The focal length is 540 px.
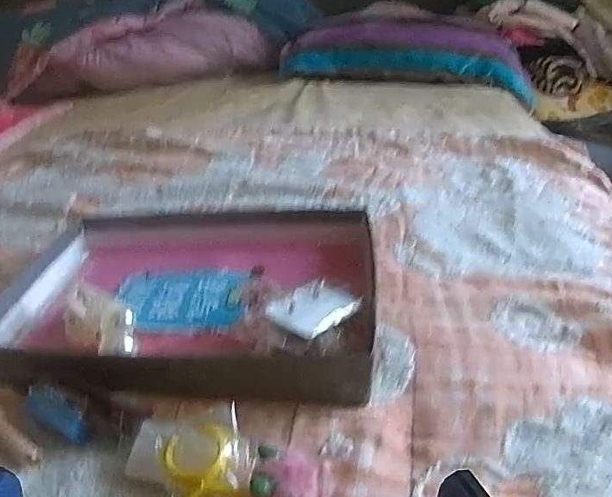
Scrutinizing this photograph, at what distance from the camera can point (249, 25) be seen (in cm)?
140.1

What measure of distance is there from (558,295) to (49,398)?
1.346ft

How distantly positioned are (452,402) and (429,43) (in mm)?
1125

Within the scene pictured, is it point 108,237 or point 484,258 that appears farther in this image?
point 108,237

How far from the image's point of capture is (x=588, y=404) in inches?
12.64

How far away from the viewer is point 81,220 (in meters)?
0.532

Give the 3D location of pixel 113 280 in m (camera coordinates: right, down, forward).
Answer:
(-0.180, 0.027, 0.479)

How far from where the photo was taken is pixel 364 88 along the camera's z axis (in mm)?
1244

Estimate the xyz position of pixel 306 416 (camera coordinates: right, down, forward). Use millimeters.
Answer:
(2, 104, 323)

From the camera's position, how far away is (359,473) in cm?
28.4

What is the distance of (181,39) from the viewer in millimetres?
1401

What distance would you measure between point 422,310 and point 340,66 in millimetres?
1002

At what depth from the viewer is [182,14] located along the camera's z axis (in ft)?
4.714

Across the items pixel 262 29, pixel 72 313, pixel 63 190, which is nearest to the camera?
pixel 72 313

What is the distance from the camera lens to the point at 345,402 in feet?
1.085

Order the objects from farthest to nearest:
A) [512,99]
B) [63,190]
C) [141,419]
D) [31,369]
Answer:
1. [512,99]
2. [63,190]
3. [31,369]
4. [141,419]

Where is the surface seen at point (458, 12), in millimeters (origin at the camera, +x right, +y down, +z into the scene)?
(628, -954, 1937)

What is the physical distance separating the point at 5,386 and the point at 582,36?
1.812m

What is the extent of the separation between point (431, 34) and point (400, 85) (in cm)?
17.1

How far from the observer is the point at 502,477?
0.910ft

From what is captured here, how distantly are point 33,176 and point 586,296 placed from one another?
79.1cm

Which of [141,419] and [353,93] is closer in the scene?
[141,419]

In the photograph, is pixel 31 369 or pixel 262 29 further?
pixel 262 29
